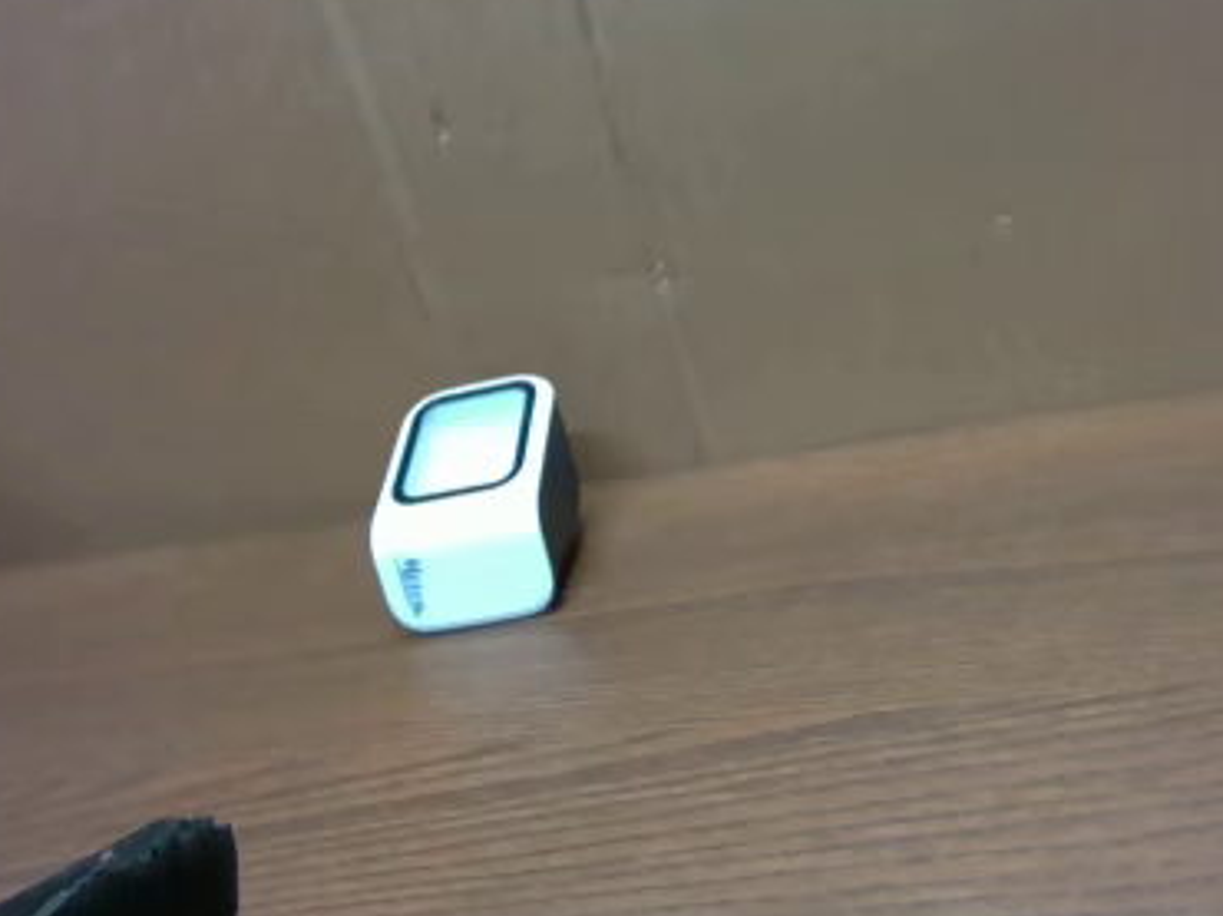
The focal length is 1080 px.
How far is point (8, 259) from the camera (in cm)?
69.5
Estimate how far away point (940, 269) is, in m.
0.585
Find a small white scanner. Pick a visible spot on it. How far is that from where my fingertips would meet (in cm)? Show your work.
Where the fingertips would meet: pixel (735, 882), depth ≈ 9.5 cm
Small white scanner: pixel (477, 494), depth ≈ 53.0 cm
Forward = object depth - fingertip depth = 53.0 - 9.5 = 43.5 cm
Right of the fingertips ≈ -12.8 cm
Down from the fingertips ≈ -3.2 cm
Total distance = √(forward² + right² + down²) = √(43.5² + (-12.8)² + (-3.2)²) = 45.5 cm
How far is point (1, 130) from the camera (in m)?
0.654
